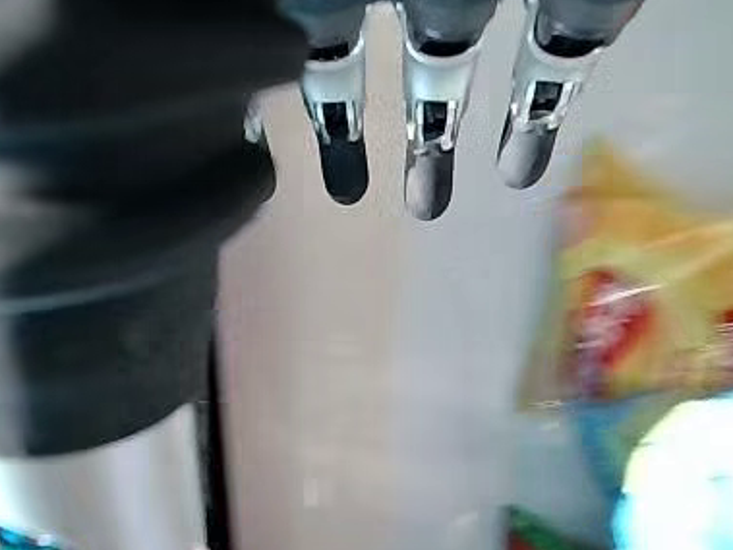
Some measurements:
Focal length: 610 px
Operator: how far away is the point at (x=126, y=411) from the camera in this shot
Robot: about 6.8 cm
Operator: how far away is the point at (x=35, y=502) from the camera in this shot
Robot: about 6.7 cm
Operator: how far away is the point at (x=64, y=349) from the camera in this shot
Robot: about 6.1 cm
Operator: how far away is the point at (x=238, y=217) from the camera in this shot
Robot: about 6.7 cm
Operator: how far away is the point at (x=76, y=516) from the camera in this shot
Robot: about 6.9 cm
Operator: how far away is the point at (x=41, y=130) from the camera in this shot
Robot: about 5.0 cm
